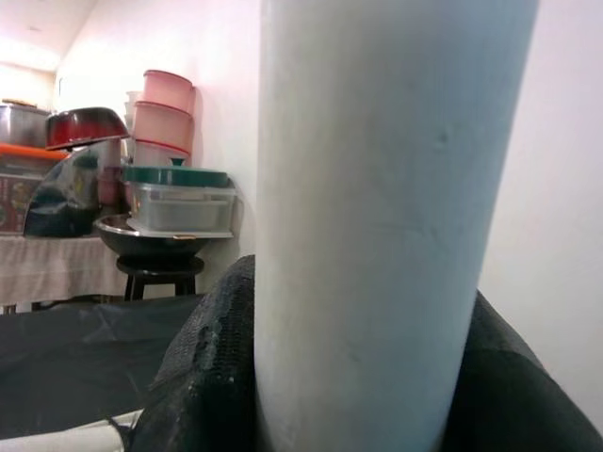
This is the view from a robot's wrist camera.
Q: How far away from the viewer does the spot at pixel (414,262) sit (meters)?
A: ~0.056 m
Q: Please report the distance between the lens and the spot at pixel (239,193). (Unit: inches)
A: ~46.2 in
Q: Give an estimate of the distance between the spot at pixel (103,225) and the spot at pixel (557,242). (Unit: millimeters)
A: ~1084 mm
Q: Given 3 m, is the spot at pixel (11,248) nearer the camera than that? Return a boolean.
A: True
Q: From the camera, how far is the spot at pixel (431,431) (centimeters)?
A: ~5.9 cm
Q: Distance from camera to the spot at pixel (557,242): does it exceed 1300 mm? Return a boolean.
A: False
